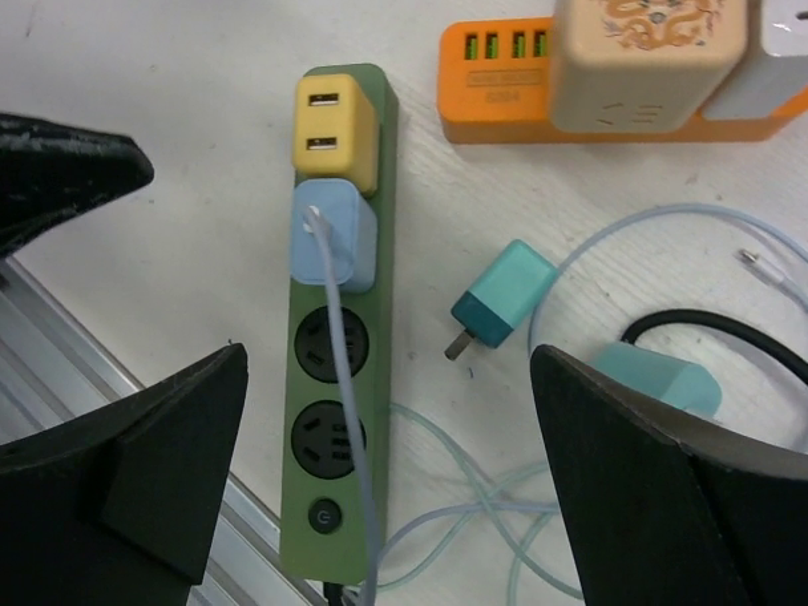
[INFO] closer_to_gripper the green plastic power strip vs the yellow USB plug seen at (336, 140): The yellow USB plug
[INFO] the orange USB hub distance (gripper tips): 149 mm
[INFO] TCP lateral offset to the beige cube: Right: 84 mm
